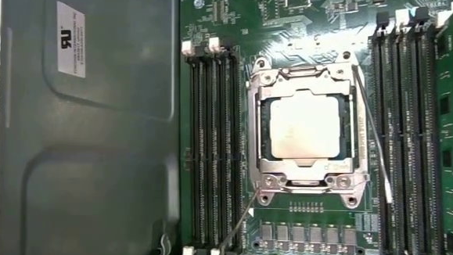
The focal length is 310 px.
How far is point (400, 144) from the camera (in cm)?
18.7
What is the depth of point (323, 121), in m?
0.196
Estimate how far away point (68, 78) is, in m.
0.134
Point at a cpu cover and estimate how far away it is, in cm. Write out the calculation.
Location: (305, 83)
Opposite edges: (305, 67), (309, 193)
Apparent span = sqrt((309 - 305)^2 + (193 - 67)^2) = 126 px
Physical span: about 8.3 cm
Depth = focal length * physical span / apparent span = 310 * 8.3 / 126 = 20.4 cm
